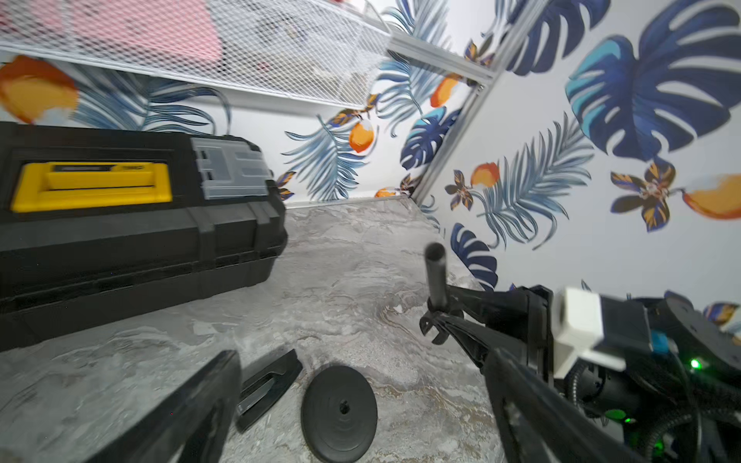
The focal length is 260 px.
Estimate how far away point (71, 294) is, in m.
0.271
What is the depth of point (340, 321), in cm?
48.2
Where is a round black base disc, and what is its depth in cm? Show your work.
Pixel: (338, 409)
Endpoints: (301, 414), (377, 414)
Size in the image = 377 - 301 = 76 px
True size ~ 11.4 cm
Depth = focal length * true size / size in the image = 260 * 11.4 / 76 = 39.0 cm
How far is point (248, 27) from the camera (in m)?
0.262
